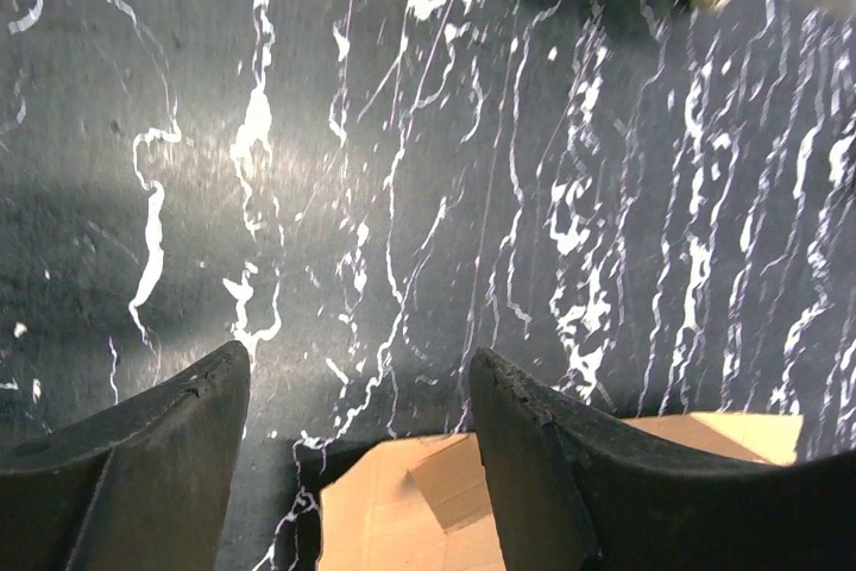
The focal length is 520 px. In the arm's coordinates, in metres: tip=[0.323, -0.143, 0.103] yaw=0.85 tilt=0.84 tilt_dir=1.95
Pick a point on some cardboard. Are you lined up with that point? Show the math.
Cardboard: pixel (407, 514)
Spot straight below the gripper: (270, 303)
Gap right in the picture: about 0.071 m
Gap up in the picture: about -0.122 m
Picture right, in the arm's axes = (cos(yaw), sin(yaw)) = (cos(0.85), sin(0.85)) = (0.660, 0.751)
Picture up, in the arm's axes = (-sin(yaw), cos(yaw)) = (-0.751, 0.660)
Move = gap right * picture right + gap up * picture up = 0.071 * (0.660, 0.751) + (-0.122) * (-0.751, 0.660) = (0.138, -0.027) m
New position = tip + move = (0.323, -0.143) + (0.138, -0.027) = (0.461, -0.170) m
Length of the move = sqrt(0.138^2 + (-0.027)^2) = 0.141 m
Lined up (within 0.02 m)? 0.141 >= 0.02, so no
